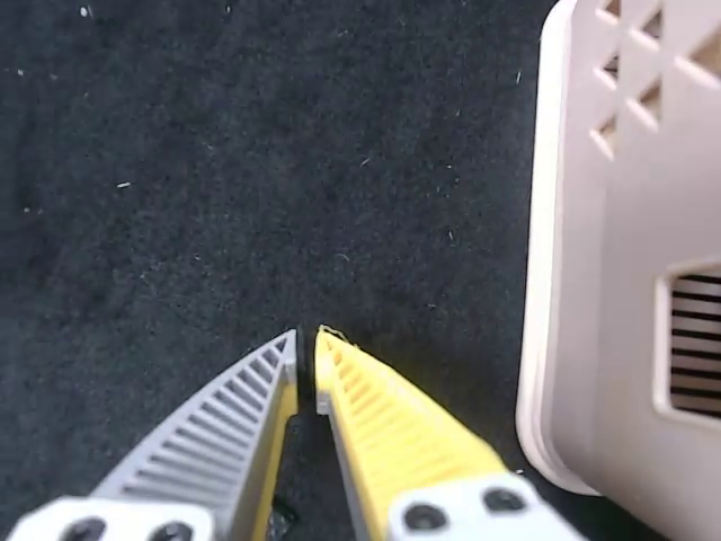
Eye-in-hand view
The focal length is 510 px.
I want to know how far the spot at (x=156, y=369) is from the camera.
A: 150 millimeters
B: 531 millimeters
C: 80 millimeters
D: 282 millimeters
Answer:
A
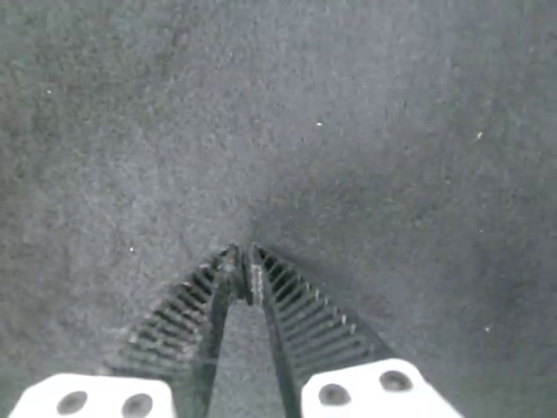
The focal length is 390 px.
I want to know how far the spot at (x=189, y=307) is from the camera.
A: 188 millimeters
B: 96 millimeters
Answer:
B
